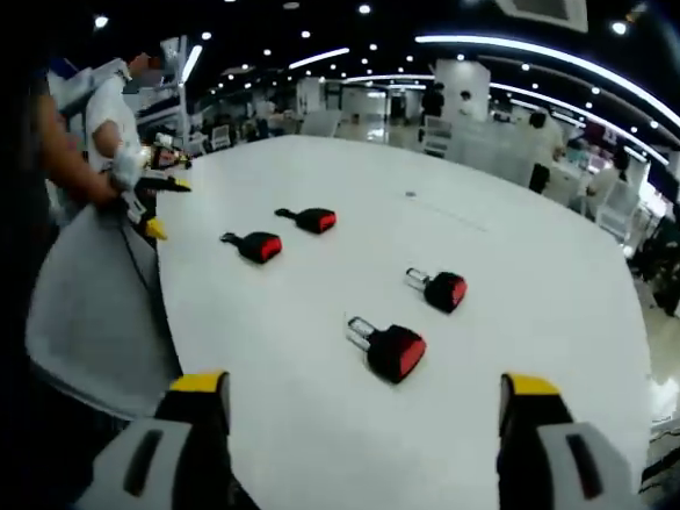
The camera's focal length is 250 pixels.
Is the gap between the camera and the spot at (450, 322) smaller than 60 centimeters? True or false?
true

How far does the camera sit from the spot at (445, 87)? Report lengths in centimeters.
398.4 centimeters

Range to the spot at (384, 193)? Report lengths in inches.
26.1 inches

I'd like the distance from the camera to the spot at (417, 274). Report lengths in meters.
0.367 meters

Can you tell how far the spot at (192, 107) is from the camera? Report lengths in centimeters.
409.4 centimeters

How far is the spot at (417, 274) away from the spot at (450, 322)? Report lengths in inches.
3.9 inches

